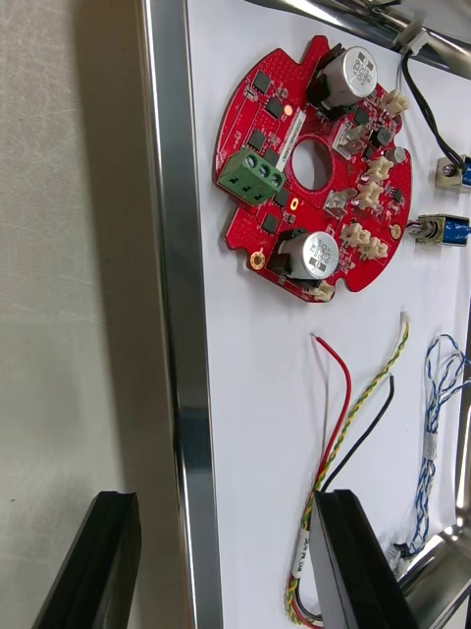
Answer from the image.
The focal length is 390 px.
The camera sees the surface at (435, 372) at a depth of 24.6 centimeters.
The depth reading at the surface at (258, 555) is 17.3 centimeters.
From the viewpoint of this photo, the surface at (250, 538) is 16.8 centimeters away.
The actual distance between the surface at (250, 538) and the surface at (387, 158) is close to 17.0 centimeters.
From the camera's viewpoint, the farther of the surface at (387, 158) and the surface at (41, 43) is the surface at (387, 158).
